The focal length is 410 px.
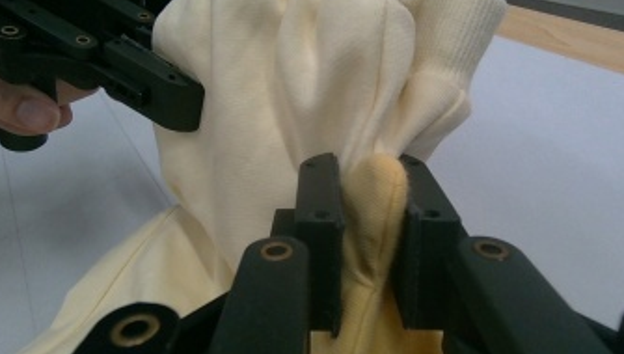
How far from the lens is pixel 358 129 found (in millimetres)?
103

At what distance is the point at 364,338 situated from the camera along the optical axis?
0.083m

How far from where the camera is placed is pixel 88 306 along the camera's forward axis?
19.9 cm

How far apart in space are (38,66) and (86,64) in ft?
0.059

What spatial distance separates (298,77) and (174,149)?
0.080 metres

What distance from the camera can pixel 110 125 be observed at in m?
0.355

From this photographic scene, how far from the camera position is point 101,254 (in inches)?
9.93

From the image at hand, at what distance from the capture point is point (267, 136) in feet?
0.393

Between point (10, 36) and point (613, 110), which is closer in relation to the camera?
point (10, 36)

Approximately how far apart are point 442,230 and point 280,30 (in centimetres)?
7.3

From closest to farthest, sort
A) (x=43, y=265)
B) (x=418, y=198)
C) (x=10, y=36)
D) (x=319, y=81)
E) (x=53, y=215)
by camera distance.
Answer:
(x=418, y=198)
(x=319, y=81)
(x=10, y=36)
(x=43, y=265)
(x=53, y=215)

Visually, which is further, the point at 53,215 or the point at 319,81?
the point at 53,215

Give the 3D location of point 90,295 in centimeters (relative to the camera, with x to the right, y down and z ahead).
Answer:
(-10.9, 5.8, 20.4)

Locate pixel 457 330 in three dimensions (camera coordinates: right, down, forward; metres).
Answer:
(0.027, 0.028, 0.074)

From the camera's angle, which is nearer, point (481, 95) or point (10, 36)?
point (10, 36)

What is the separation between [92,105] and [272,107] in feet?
1.101

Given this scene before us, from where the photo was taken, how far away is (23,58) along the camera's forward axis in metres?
0.145

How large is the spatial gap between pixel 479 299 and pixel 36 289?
0.264 metres

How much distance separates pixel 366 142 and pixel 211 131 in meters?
0.067

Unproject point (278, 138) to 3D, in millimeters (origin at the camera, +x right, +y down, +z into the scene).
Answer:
(-10, -11, 119)

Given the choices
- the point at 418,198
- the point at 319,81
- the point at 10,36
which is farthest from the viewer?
the point at 10,36

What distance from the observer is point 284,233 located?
84 mm

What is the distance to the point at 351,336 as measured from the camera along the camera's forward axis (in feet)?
0.275
